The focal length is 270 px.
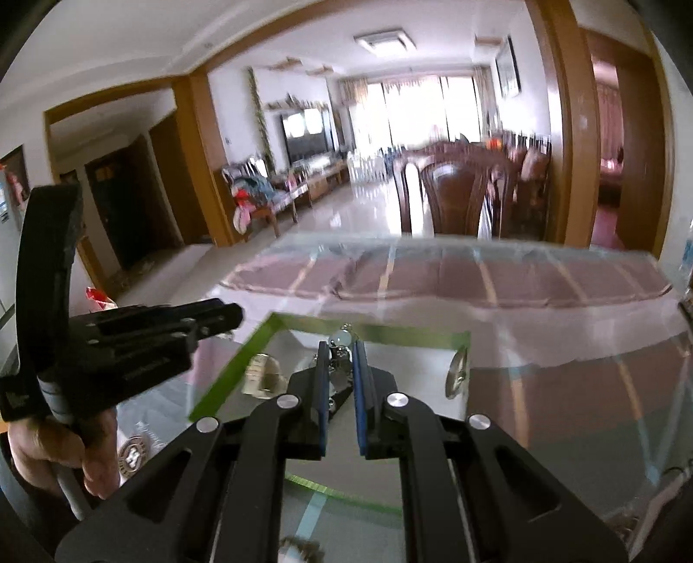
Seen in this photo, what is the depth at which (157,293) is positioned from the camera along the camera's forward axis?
252.3 centimetres

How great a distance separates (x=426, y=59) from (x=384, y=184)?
2.939 metres

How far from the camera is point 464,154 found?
0.776m

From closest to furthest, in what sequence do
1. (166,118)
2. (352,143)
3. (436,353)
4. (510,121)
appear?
(436,353)
(166,118)
(510,121)
(352,143)

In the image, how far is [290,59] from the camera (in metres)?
3.023

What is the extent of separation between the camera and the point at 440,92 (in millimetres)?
4238

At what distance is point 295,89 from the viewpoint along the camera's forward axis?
149.75 inches

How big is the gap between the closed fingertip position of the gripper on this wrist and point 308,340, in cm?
26.4

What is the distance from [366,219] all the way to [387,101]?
3591 mm

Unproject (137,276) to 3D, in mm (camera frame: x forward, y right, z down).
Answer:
(3145, -3096, -87)

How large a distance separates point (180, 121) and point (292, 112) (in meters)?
2.066

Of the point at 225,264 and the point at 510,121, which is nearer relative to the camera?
the point at 225,264

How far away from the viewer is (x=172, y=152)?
9.488 feet

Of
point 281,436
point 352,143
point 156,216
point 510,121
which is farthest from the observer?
point 352,143

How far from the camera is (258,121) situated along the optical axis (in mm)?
3320

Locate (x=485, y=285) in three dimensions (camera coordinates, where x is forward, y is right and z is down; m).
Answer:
(0.454, 0.268, 0.006)

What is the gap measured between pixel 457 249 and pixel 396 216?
262.4 centimetres

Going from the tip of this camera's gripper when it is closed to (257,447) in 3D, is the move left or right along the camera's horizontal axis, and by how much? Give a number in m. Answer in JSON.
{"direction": "left", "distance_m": 0.024}

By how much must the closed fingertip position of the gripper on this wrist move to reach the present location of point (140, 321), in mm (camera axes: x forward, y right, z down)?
(18, -144, -8)

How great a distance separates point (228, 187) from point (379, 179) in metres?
2.764

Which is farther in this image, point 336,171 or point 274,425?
point 336,171

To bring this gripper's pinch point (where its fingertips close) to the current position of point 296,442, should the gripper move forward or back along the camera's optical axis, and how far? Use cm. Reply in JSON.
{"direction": "back", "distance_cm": 6.4}

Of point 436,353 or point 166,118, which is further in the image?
point 166,118

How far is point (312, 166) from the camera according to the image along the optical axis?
419.7 centimetres

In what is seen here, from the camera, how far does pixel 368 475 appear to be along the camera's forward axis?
0.224 metres

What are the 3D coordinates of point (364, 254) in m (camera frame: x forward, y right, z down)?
(0.632, 0.051, -0.064)

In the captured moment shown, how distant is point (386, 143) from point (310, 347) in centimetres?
586.9
